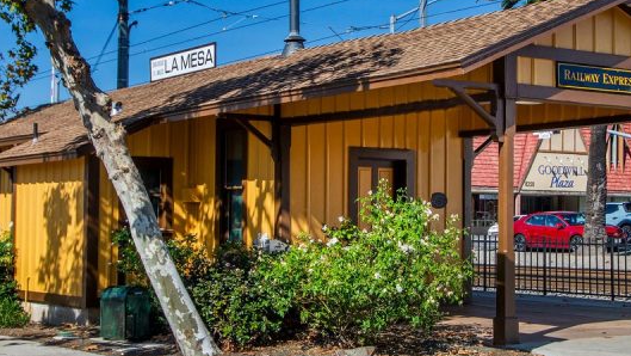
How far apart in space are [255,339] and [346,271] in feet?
6.28

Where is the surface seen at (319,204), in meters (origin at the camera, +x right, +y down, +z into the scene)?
(0.06, 0.42, 15.04)

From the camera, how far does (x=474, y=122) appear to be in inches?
649

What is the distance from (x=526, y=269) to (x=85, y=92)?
41.1 ft

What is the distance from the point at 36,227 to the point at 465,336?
788 centimetres

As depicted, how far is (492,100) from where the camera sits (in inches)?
455

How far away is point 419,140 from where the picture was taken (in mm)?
16179

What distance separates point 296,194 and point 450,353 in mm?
4481

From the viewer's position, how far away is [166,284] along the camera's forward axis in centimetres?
1142

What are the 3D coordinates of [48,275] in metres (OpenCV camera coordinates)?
(-4.34, 1.58, 16.10)

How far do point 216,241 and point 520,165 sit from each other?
130ft

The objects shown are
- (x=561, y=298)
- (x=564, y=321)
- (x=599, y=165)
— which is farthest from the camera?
(x=599, y=165)

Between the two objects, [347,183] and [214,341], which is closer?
[214,341]

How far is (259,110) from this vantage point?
14.7m

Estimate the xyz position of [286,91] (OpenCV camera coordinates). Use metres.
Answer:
(-0.37, -1.13, 12.63)

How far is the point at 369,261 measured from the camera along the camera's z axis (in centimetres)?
1089

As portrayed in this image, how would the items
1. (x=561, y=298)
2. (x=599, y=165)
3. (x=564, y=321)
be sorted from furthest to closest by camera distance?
(x=599, y=165) > (x=561, y=298) > (x=564, y=321)

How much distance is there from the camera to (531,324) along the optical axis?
1399 centimetres

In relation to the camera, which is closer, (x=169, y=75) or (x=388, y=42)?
(x=388, y=42)

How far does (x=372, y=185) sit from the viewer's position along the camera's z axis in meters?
15.7

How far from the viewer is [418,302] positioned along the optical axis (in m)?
11.0

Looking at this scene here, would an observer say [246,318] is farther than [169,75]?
No

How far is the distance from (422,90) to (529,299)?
18.5 feet
